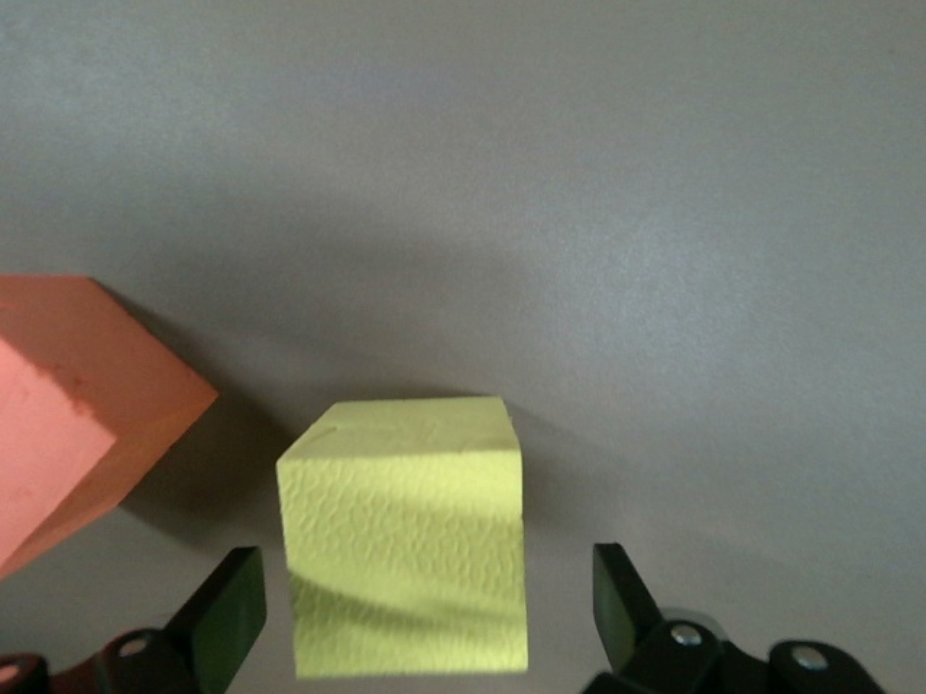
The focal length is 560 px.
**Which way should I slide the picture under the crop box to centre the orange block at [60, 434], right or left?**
right

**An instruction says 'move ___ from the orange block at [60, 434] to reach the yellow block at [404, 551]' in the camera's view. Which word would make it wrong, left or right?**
left

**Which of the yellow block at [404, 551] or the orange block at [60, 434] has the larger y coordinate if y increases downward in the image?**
the yellow block

